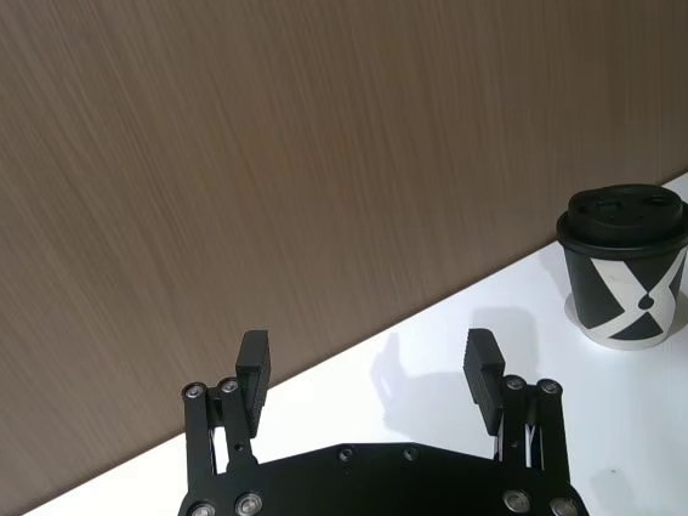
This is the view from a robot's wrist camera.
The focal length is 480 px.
From the lens, the point at (66, 471) is about 382 millimetres away.
Between the point at (477, 180) and the point at (262, 152), the distance is 215 millimetres.
The actual distance between the point at (439, 391) and the point at (473, 417) is close to 37 millimetres.
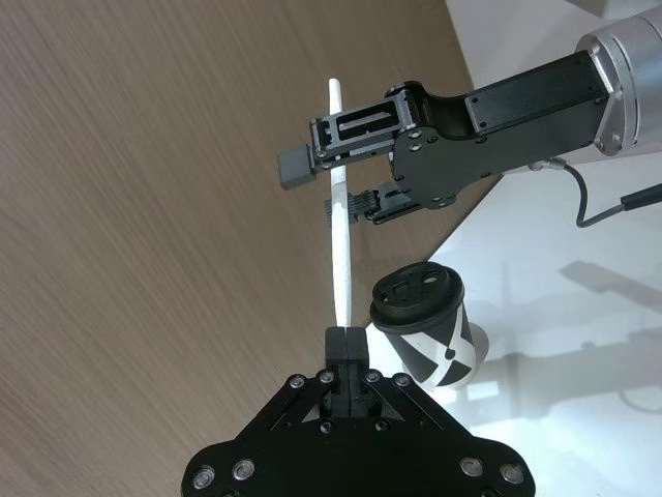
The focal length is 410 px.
From the lens, the point at (360, 455) is about 108 millimetres away.
Between the point at (492, 364) and the point at (632, 72), the distance is 296 millimetres.
The actual distance between the point at (360, 455) and the point at (411, 238) is close to 517 millimetres.
